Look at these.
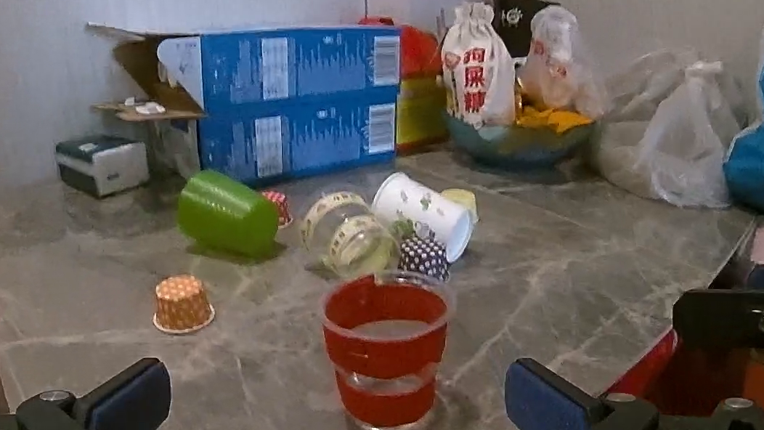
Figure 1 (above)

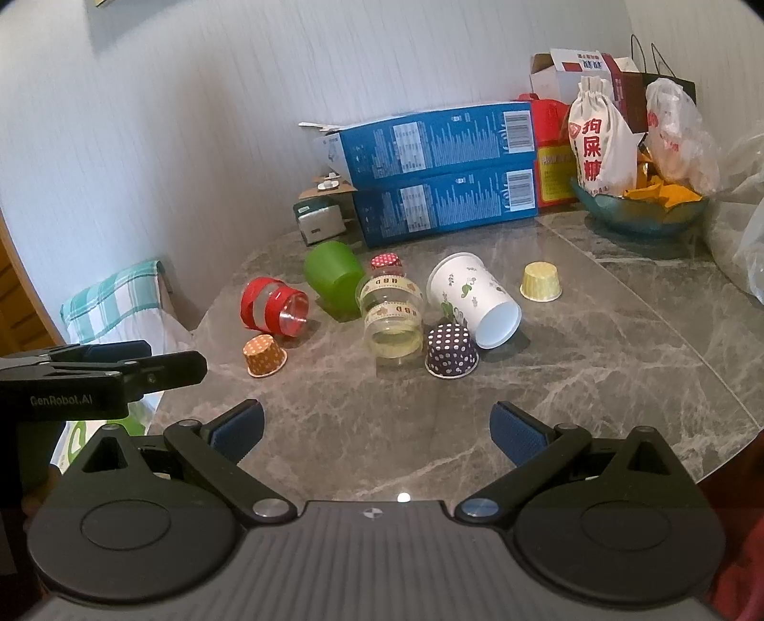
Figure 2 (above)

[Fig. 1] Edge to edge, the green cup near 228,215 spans 71 millimetres.
